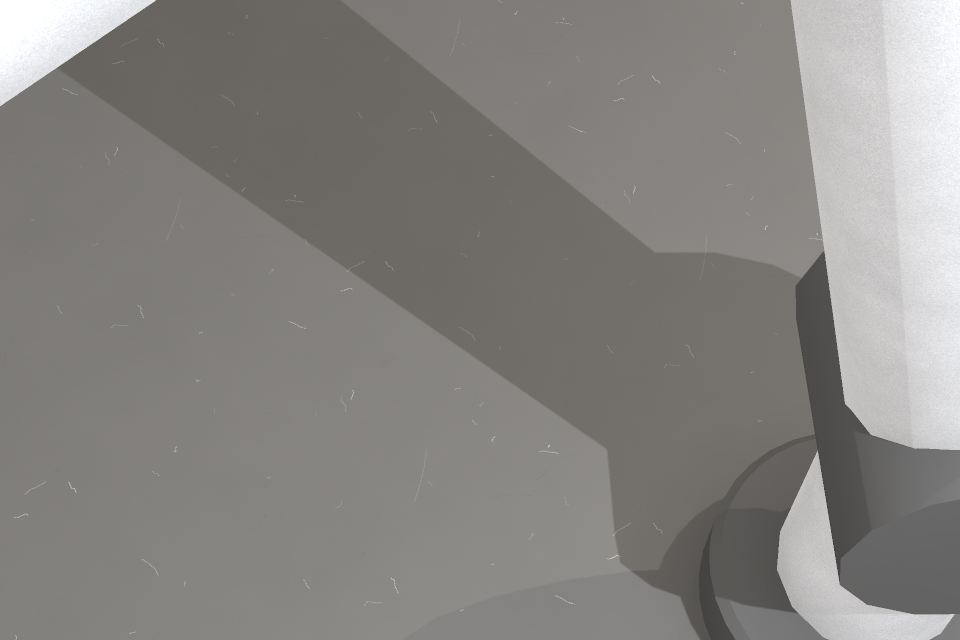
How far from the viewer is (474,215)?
0.844m

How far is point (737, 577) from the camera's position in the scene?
2.329 ft

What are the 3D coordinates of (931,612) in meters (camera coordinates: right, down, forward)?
(0.161, 0.104, 0.618)

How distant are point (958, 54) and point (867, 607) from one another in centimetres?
32.9

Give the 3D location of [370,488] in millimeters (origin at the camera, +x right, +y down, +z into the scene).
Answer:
(-48, 74, 762)

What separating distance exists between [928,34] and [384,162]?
49.9 cm

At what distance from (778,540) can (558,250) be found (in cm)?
19.1

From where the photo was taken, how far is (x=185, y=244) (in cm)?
82.5

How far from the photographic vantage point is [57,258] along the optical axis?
81.7 centimetres

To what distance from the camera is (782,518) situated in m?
0.725

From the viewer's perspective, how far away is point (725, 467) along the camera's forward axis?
2.548 feet

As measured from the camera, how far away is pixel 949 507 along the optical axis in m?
0.545

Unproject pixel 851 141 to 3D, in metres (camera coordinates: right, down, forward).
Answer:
(0.093, -0.044, 0.432)

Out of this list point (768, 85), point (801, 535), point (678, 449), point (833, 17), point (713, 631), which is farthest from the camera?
point (768, 85)

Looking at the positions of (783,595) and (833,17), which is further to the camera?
(783,595)

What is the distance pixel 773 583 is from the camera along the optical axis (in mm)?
709

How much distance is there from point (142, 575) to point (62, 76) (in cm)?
28.0

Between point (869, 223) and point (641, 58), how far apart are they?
45.9cm

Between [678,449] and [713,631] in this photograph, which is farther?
[678,449]

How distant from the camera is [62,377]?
30.83 inches

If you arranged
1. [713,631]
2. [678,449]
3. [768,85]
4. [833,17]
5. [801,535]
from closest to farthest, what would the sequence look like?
[833,17] < [801,535] < [713,631] < [678,449] < [768,85]

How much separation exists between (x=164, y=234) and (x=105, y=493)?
139 mm
